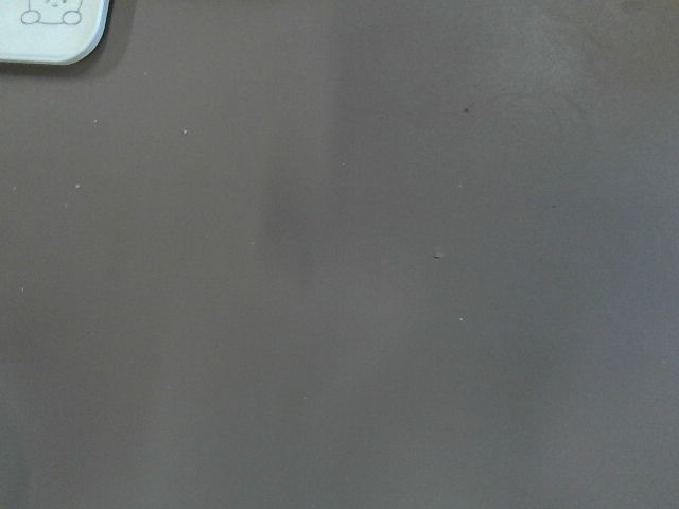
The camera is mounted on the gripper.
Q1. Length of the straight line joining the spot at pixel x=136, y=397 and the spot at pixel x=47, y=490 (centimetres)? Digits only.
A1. 10.4

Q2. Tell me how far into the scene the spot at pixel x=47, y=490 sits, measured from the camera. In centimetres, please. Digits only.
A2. 36.5

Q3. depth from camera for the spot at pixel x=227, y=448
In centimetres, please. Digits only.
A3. 33.4

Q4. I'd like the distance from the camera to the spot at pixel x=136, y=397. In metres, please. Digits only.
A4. 0.354

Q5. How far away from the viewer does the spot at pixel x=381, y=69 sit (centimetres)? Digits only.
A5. 32.9

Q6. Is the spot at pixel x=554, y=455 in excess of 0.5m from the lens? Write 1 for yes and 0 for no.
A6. 0

